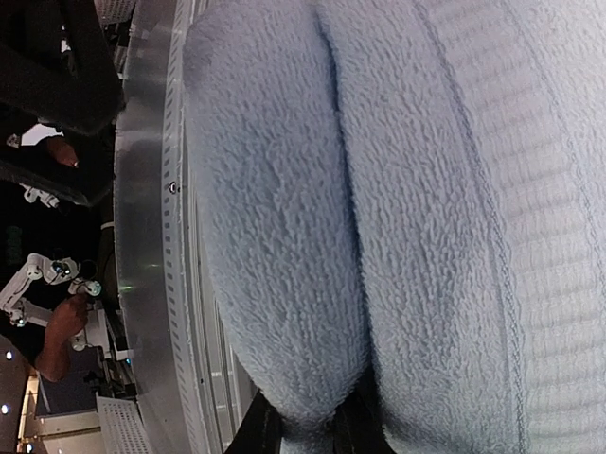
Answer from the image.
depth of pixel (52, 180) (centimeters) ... 9
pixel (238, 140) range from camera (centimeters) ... 7
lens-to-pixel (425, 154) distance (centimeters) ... 7
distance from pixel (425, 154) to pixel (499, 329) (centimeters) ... 4
